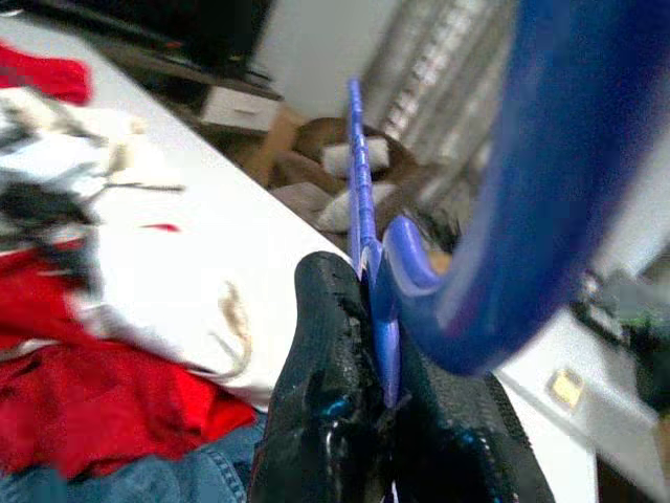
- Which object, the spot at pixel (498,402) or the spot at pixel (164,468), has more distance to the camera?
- The spot at pixel (164,468), it's more distant.
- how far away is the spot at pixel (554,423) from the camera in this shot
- The depth is 709 millimeters.
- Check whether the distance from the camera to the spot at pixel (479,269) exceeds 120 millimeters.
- No.
